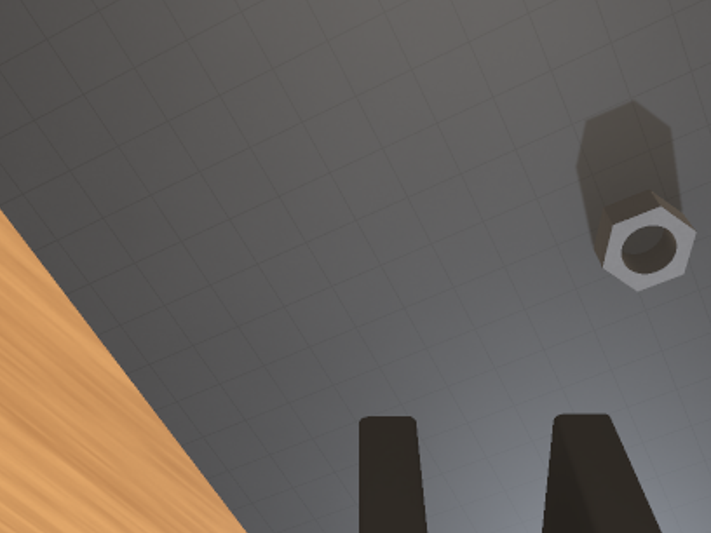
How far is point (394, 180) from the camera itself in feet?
0.556

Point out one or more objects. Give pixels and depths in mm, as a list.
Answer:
- nut (659, 255): 172 mm

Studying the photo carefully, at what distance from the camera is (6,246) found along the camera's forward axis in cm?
18.1

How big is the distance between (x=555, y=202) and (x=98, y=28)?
3.63 inches

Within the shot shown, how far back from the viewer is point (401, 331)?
0.611 feet

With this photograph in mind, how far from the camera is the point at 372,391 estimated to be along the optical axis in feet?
0.636

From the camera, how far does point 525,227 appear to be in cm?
17.4

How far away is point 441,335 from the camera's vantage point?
0.186m

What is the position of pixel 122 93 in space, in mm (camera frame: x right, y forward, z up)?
(-43, 162, 32)

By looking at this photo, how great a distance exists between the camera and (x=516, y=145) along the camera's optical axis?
165 mm

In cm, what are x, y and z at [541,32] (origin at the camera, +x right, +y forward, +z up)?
(3.3, 15.5, 4.2)

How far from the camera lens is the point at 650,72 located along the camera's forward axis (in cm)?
15.8
